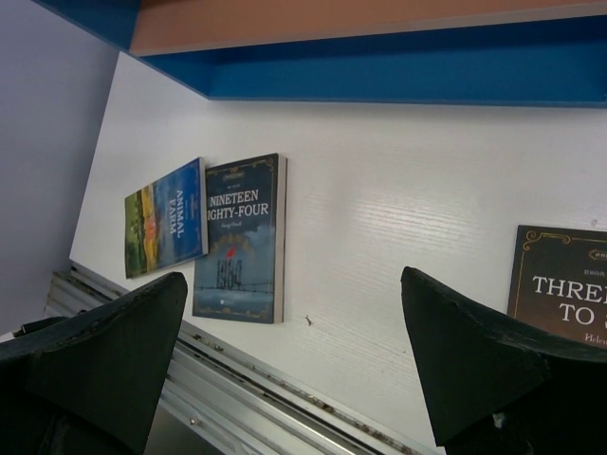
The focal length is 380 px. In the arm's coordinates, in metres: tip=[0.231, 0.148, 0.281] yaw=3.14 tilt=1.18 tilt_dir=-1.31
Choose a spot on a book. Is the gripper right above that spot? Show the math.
Book: pixel (239, 279)
Going straight down, the gripper lands at: (447, 300)
Error right in the image ≈ -0.243 m
Error up in the image ≈ 0.034 m
Image right, in the arm's axes = (cos(yaw), sin(yaw)) = (cos(3.14), sin(3.14)) = (-1.000, 0.002)
Image up, in the arm's axes = (-sin(yaw), cos(yaw)) = (-0.002, -1.000)
Move = error right × image right + error up × image up = -0.243 × (-1.000, 0.002) + 0.034 × (-0.002, -1.000) = (0.243, -0.034) m
Target = tip + move = (0.231, 0.148) + (0.243, -0.034) = (0.474, 0.114) m
Length of the move = √(0.243² + (-0.034)²) = 0.245 m
Lined up (within 0.02 m)? 0.245 ≥ 0.02, so no
